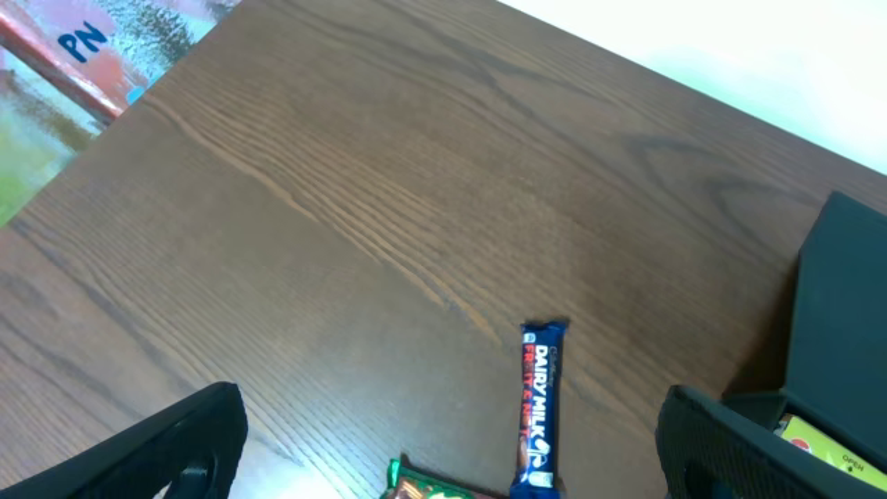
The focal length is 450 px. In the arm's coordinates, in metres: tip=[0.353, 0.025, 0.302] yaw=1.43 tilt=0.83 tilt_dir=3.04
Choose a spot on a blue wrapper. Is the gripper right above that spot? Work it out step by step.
Blue wrapper: at (541, 372)
Going straight down, the gripper lands at: (458, 419)
Offset right in the picture ≈ 0.069 m
Offset up in the picture ≈ 0.038 m
Picture right, in the arm's axes = (cos(yaw), sin(yaw)) = (cos(1.43), sin(1.43)) = (0.140, 0.990)
Picture up, in the arm's axes = (-sin(yaw), cos(yaw)) = (-0.990, 0.140)
Move = offset right · picture right + offset up · picture up = 0.069 · (0.140, 0.990) + 0.038 · (-0.990, 0.140) = (-0.028, 0.074) m
Goal = tip + move = (0.353, 0.025) + (-0.028, 0.074) = (0.325, 0.099) m
Length of the move = √((-0.028)² + 0.074²) = 0.079 m
Lined up (within 0.02 m)? 0.079 ≥ 0.02, so no
